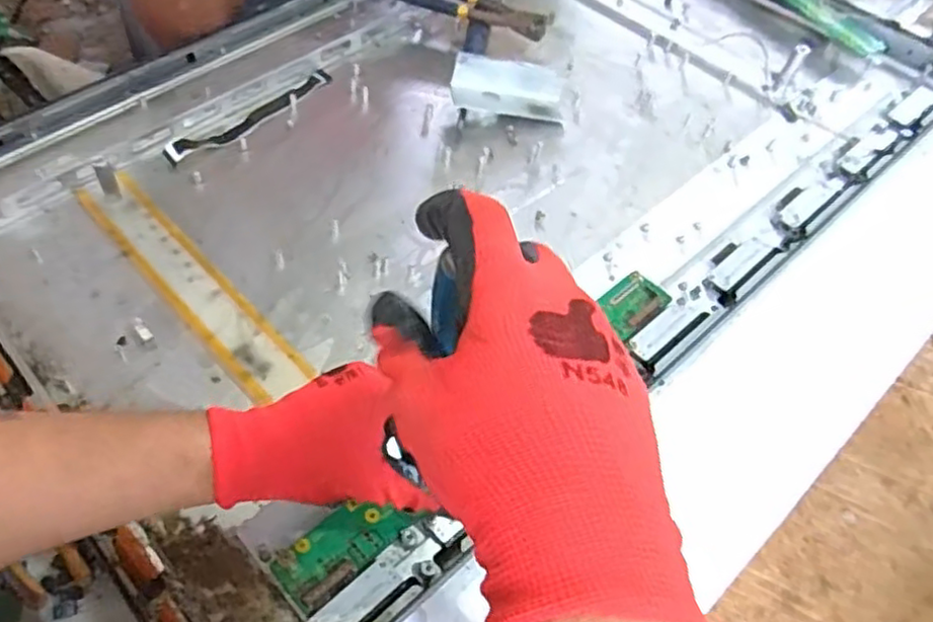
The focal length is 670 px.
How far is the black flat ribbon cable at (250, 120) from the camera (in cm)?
71.2
